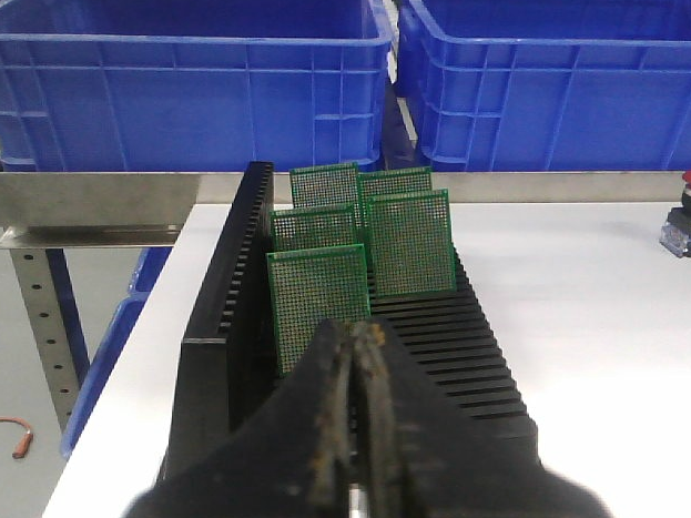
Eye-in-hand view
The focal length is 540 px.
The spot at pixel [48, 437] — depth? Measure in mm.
1292

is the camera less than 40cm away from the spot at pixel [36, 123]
Nope

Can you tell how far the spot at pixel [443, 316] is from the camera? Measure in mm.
375

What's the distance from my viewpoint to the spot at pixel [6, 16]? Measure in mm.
581

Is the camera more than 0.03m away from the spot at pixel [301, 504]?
Yep

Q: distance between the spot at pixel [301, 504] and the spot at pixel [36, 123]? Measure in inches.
23.9

